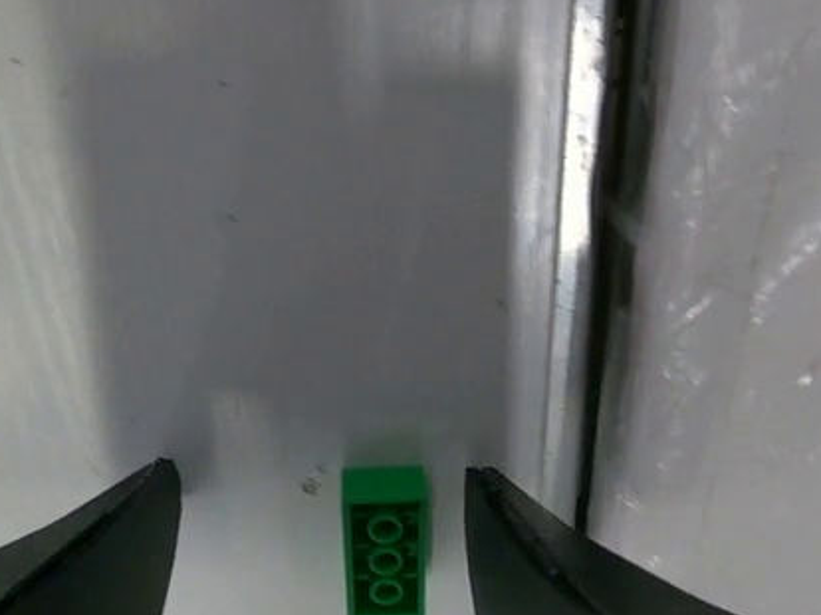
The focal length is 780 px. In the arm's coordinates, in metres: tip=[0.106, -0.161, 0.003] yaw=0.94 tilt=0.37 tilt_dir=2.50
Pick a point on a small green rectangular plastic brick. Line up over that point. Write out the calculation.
Small green rectangular plastic brick: pixel (387, 540)
Where the gripper would land: (320, 470)
Offset right in the picture ~ 0.014 m
Offset up in the picture ~ -0.011 m
Picture right, in the arm's axes = (cos(yaw), sin(yaw)) = (cos(0.94), sin(0.94)) = (0.590, 0.808)
Picture up, in the arm's axes = (-sin(yaw), cos(yaw)) = (-0.808, 0.590)
Move = offset right * picture right + offset up * picture up = 0.014 * (0.590, 0.808) + (-0.011) * (-0.808, 0.590) = (0.017, 0.005) m
Target = tip + move = (0.106, -0.161) + (0.017, 0.005) = (0.123, -0.156) m
Length of the move = sqrt(0.017**2 + 0.005**2) = 0.018 m
Lined up before the move (within 0.02 m)? 0.018 < 0.02, so yes
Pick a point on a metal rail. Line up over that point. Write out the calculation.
Metal rail: pixel (582, 203)
Where the gripper would land: (320, 470)
Offset right in the picture ~ 0.044 m
Offset up in the picture ~ 0.053 m
Picture right, in the arm's axes = (cos(yaw), sin(yaw)) = (cos(0.94), sin(0.94)) = (0.590, 0.808)
Picture up, in the arm's axes = (-sin(yaw), cos(yaw)) = (-0.808, 0.590)
Move = offset right * picture right + offset up * picture up = 0.044 * (0.590, 0.808) + 0.053 * (-0.808, 0.590) = (-0.017, 0.067) m
Target = tip + move = (0.106, -0.161) + (-0.017, 0.067) = (0.089, -0.094) m
Length of the move = sqrt((-0.017)**2 + 0.067**2) = 0.069 m
Lined up before the move (within 0.02 m)? 0.069 >= 0.02, so no
